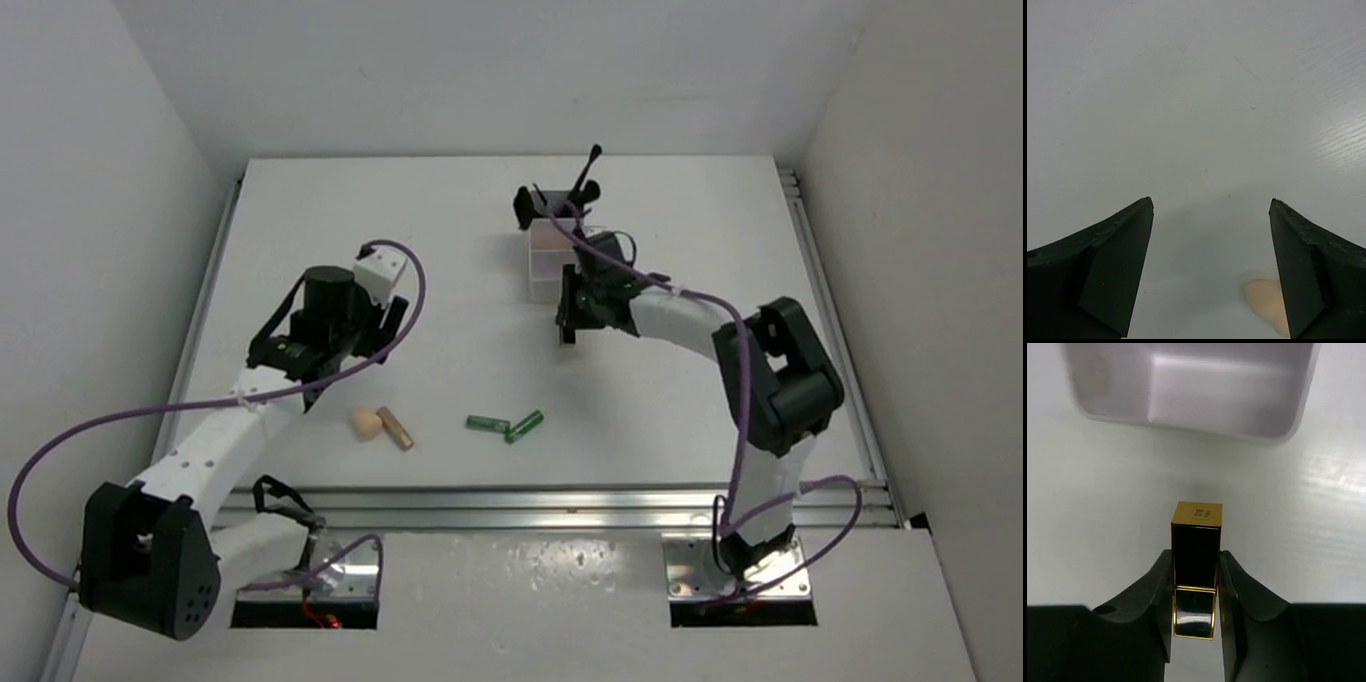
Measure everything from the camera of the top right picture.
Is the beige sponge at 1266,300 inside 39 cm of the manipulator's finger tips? Yep
